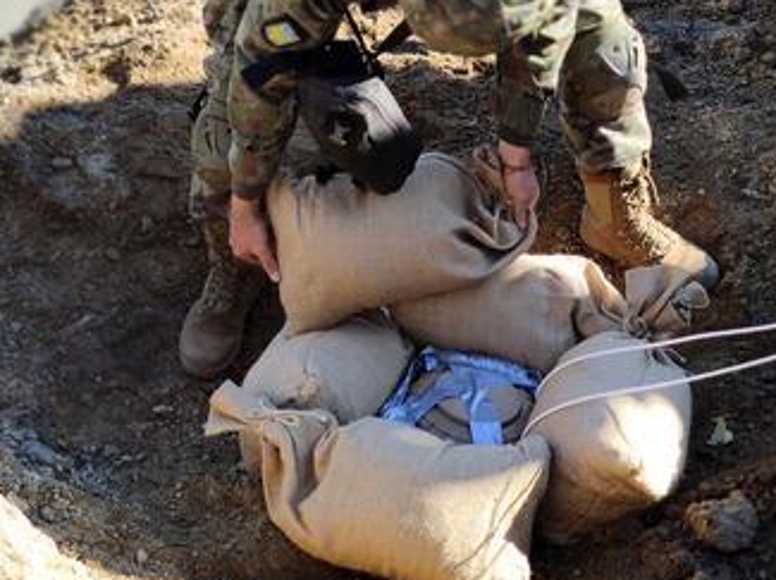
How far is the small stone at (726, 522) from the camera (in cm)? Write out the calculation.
Endpoints: (684, 521), (758, 521)
Physical size ~ 13.4 cm
Size in pixels = 758 - 684 = 74 px
Focal length ~ 1590 px
Distance = focal length * physical size / size in pixels = 1590 * 13.4 / 74 = 287.9 cm
